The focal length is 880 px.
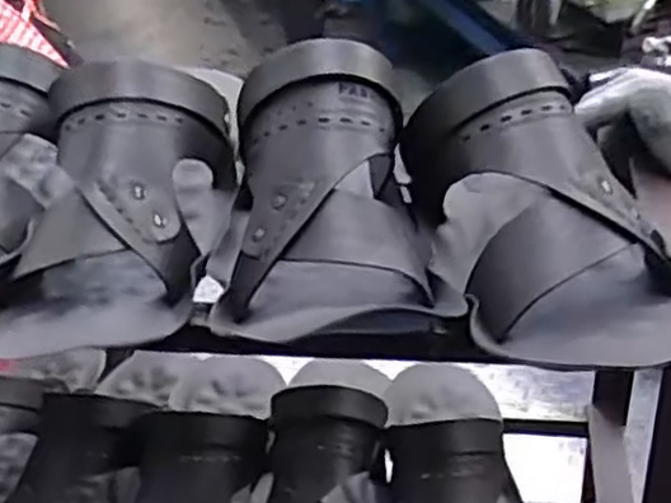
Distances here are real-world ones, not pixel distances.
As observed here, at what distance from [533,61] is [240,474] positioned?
1.196 feet

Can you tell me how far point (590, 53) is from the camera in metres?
2.25

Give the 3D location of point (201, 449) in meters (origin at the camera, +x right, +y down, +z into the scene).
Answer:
(-0.094, 0.138, 0.616)

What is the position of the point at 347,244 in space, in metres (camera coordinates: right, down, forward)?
(0.005, -0.003, 0.394)

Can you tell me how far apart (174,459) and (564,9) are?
178.2 centimetres

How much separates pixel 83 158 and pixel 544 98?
23.2 centimetres

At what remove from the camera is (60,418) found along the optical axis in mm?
638

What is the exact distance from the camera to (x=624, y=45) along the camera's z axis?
221.9 cm

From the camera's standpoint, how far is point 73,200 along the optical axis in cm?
43.7

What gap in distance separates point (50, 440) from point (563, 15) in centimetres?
180.7

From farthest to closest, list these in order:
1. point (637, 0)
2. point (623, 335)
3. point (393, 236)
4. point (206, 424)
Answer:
point (637, 0), point (206, 424), point (393, 236), point (623, 335)

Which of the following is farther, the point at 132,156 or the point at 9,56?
the point at 9,56

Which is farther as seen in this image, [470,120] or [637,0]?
[637,0]

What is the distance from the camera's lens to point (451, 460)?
592 mm

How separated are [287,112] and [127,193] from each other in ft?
0.29

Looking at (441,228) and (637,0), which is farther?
(637,0)

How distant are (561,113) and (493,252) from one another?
0.08 metres

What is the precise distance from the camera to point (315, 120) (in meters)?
0.43

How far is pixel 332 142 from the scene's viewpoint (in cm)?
42.6

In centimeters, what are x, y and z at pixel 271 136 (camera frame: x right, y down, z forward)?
(-3.2, -5.8, 44.3)

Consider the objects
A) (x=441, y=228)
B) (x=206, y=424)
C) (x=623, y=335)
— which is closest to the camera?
(x=623, y=335)

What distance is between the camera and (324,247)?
1.286ft

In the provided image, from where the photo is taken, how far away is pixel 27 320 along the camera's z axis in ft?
1.35
